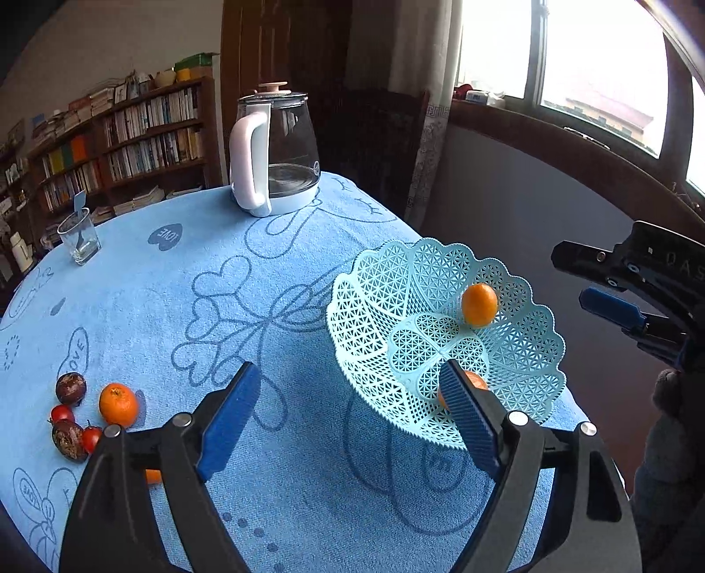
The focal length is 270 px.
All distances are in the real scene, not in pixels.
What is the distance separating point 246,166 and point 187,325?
20.0cm

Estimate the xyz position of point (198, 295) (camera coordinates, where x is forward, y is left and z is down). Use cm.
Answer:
(26.3, 16.4, 0.6)

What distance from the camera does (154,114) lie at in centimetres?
104.5

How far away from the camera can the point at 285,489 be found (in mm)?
145

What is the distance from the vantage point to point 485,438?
67mm

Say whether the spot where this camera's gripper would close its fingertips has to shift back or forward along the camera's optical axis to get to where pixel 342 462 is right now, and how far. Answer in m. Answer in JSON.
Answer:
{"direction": "forward", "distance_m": 0.034}

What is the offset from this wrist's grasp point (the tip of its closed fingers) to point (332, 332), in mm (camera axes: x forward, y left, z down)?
(58, 12, -6)

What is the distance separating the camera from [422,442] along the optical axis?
0.177 metres

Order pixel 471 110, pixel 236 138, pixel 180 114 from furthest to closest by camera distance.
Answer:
pixel 180 114 > pixel 471 110 > pixel 236 138

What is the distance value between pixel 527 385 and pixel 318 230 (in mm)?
313

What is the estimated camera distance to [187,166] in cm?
133.3

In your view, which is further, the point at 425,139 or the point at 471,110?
the point at 425,139

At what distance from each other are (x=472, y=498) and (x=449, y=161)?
1.073 m

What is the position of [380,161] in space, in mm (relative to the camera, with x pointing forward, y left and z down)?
(1097, -139, -573)

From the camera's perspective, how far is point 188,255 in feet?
1.015

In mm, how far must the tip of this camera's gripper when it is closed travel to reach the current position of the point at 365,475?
99

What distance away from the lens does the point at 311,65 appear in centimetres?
125.8

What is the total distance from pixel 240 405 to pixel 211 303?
0.649 feet

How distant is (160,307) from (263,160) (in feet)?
0.760

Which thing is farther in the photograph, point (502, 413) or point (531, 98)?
point (531, 98)

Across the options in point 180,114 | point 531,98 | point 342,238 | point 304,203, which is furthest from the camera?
point 180,114

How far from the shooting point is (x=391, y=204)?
1.154 m

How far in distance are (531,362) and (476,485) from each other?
12.3 cm

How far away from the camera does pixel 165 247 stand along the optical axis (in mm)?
321

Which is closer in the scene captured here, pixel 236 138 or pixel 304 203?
pixel 236 138

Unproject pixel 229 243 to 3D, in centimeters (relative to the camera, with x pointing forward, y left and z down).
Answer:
(33.2, 15.9, -6.2)

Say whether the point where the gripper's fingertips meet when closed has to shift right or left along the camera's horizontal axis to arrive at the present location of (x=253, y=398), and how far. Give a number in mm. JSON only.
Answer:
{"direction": "left", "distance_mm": 41}
